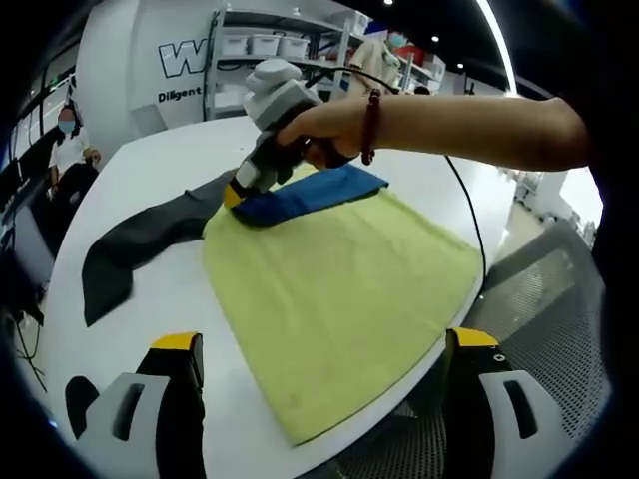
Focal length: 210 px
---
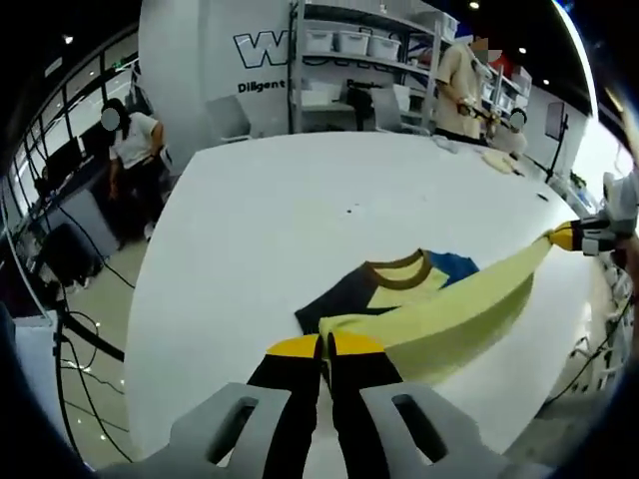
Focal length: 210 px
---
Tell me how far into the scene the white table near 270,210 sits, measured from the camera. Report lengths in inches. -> 18.1
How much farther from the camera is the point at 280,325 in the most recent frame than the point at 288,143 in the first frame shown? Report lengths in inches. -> 3.0
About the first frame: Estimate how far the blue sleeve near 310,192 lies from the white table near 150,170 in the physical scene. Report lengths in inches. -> 16.7
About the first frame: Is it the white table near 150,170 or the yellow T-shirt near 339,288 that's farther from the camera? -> white table
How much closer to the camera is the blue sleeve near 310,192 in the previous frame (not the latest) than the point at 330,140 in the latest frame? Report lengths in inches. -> 18.3
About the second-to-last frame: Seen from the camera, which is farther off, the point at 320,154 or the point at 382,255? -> point at 382,255
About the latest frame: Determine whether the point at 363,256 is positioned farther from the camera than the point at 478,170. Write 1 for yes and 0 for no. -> 0
